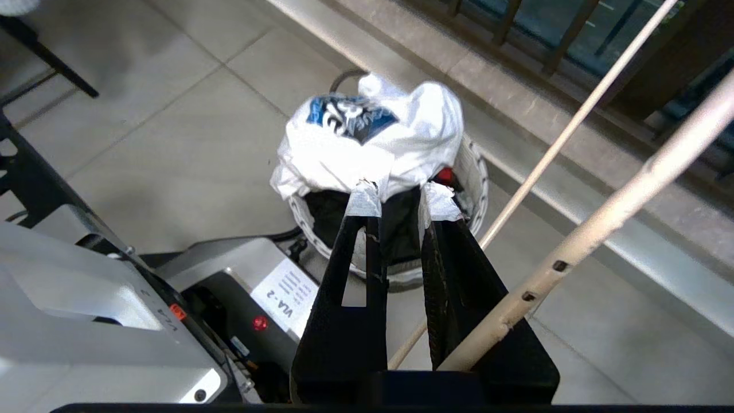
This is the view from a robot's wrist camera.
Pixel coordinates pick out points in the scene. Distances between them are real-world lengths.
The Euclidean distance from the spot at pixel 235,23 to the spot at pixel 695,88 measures 50.9 in.
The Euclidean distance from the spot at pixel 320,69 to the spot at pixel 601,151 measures 33.2 in.
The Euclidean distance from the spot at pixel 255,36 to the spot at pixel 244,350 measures 41.1 in.
